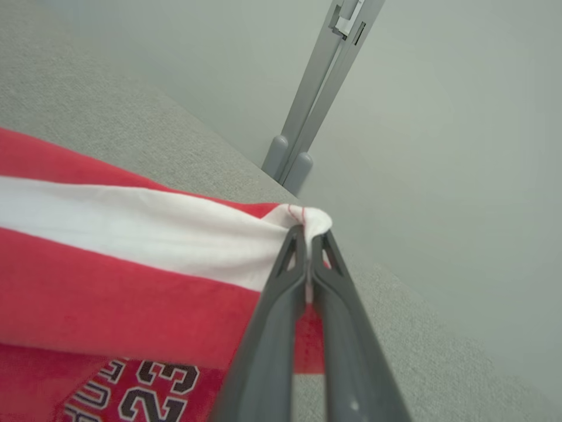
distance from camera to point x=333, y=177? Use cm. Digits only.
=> 61.3
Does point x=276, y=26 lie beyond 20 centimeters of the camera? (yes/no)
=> Yes.
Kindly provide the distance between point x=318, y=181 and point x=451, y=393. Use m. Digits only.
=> 0.470
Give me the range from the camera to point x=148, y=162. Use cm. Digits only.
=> 27.3
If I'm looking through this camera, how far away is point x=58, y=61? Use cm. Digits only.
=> 33.3
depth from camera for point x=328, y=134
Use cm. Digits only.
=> 57.3
